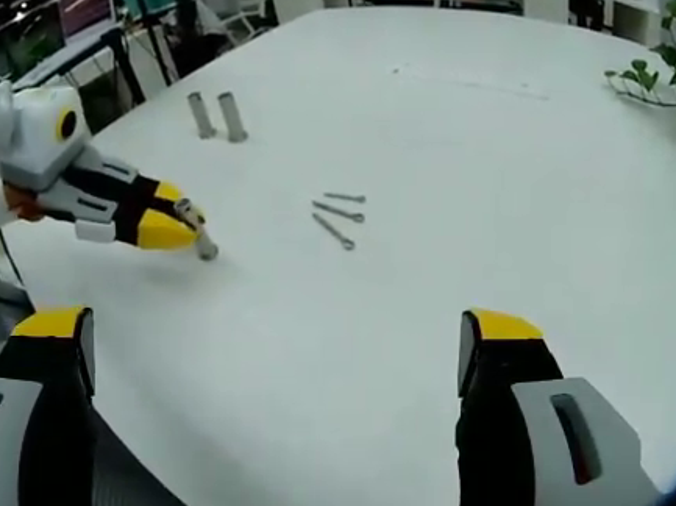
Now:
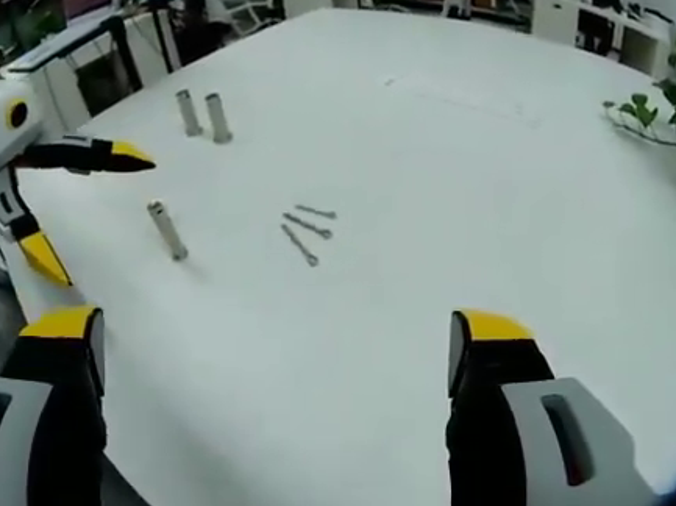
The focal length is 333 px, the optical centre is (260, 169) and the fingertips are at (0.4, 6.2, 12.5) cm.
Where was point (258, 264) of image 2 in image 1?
[293, 255]
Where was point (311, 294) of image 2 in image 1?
[347, 281]
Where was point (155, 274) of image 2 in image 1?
[187, 275]
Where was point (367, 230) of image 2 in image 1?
[398, 211]
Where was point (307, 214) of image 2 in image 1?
[336, 201]
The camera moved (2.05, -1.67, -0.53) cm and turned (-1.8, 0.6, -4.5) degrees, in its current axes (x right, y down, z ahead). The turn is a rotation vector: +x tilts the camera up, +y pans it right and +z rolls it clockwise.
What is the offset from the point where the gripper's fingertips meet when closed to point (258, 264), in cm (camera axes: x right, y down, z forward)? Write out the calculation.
In image 1: (293, 255)
Lens distortion: small
Corrected for the turn = (293, 255) rotated by (1.8, -0.6, 4.5) degrees = (283, 246)
Disparity in x = 283 - 258 = 25 px
Pixels from centre = 283 - 260 = 23 px
Depth = (focal length · move right - pixels from centre · move ahead) / disparity = (333 · 2.05 - 23 · (-0.53)) / 25 = (682.65 - (-12.19)) / 25 = 694.84 / 25 = 27.8 cm
Right of the camera ≈ -0.2 cm
Down from the camera ≈ 8.2 cm
Offset = (right, down, depth) - fingertips = (-0.2, 8.2, 27.8) - (0.4, 6.2, 12.5) = (-0.6, 2.0, 15.3) cm
Between the fingers? no
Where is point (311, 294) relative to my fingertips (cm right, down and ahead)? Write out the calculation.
In image 1: (347, 281)
Lens distortion: too large to triangulate
Depth ≈ 23.6 cm
Right of the camera ≈ 3.8 cm
Down from the camera ≈ 9.4 cm
Offset = (right, down, depth) - fingertips = (3.8, 9.4, 23.6) - (0.4, 6.2, 12.5) = (3.4, 3.2, 11.1) cm
Between the fingers? no
